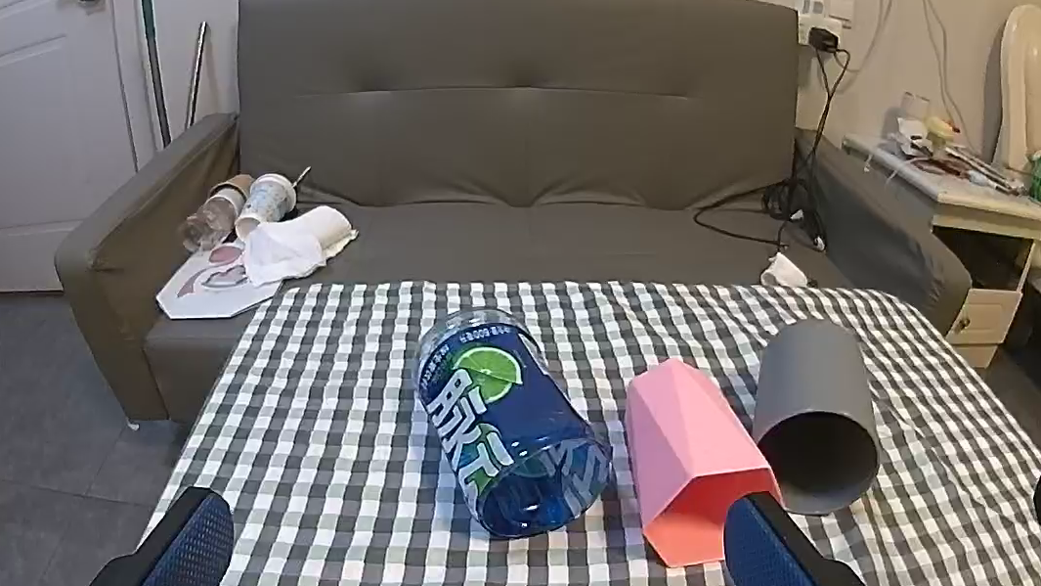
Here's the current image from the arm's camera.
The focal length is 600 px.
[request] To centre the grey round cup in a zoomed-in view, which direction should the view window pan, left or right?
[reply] Right.
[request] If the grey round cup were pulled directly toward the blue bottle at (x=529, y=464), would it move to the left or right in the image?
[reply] Left.
